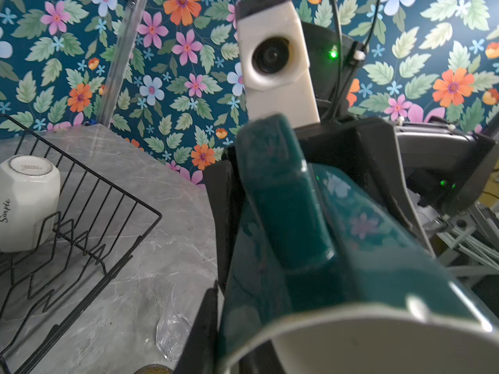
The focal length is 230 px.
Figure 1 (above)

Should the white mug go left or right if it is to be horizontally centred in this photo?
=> right
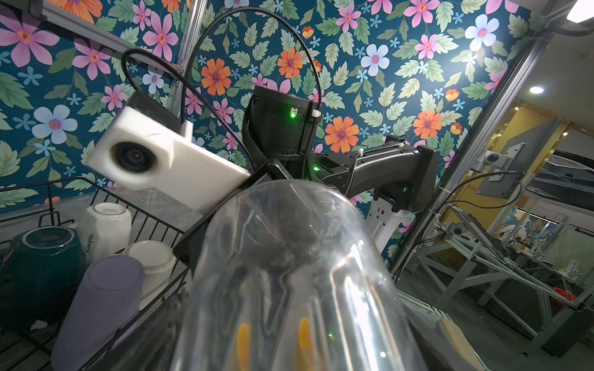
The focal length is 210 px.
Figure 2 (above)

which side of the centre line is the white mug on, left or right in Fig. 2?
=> left
